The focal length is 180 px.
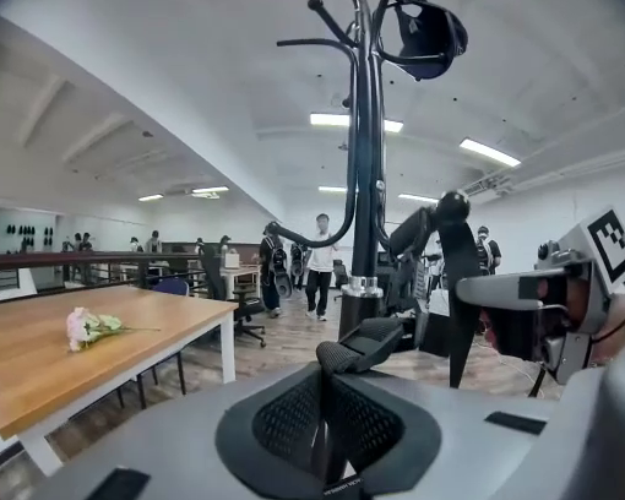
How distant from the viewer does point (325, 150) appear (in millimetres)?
3864

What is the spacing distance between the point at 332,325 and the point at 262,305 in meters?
1.298

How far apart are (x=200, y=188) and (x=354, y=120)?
5.812m

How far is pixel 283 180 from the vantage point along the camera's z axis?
529.6cm

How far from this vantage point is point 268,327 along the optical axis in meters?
2.491

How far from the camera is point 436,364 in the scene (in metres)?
1.495

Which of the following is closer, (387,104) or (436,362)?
(436,362)

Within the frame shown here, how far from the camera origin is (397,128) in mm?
2160

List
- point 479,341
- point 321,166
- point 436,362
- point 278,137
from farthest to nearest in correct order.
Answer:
point 321,166 → point 278,137 → point 479,341 → point 436,362

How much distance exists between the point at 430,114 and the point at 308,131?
2232 millimetres

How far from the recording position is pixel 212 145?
2172 mm

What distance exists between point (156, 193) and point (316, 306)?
5.805 m

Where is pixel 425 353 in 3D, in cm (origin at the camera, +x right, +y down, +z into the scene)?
(134.8, 120.8, 175.6)

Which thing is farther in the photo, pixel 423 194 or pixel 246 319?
pixel 423 194

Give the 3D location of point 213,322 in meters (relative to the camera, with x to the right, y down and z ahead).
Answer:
(-0.443, 0.315, 0.730)

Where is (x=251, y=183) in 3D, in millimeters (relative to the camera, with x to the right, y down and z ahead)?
(-1182, -1319, 3494)

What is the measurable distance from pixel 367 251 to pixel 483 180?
502.8 cm

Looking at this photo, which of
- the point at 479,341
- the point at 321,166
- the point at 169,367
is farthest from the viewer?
the point at 321,166

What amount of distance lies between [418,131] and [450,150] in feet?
2.982

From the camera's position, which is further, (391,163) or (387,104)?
(391,163)

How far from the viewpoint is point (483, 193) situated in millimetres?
3534

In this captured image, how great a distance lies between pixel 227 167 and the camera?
2.594 metres

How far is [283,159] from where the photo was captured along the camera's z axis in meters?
4.289
